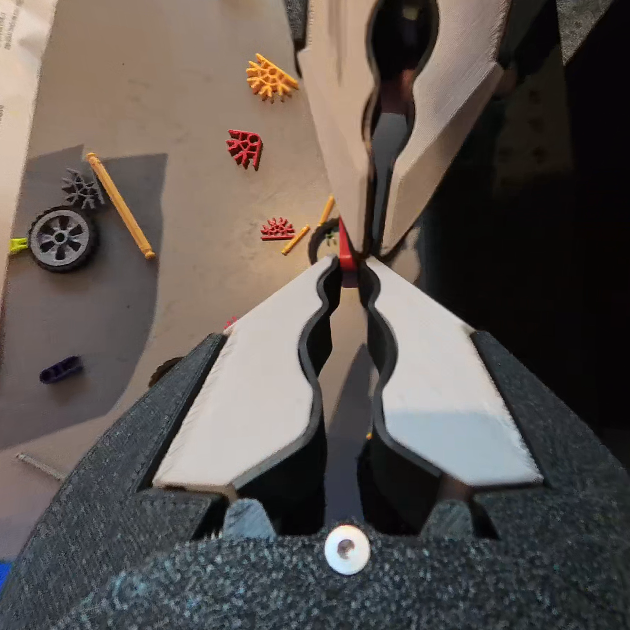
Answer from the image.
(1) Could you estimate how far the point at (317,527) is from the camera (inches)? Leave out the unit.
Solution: 9.8
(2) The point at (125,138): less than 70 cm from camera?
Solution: yes
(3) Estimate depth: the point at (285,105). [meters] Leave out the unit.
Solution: 0.279
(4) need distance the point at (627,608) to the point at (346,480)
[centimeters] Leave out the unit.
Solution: 21.3
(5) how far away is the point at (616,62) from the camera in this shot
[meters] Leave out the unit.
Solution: 0.204
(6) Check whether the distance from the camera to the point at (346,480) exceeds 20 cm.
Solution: yes
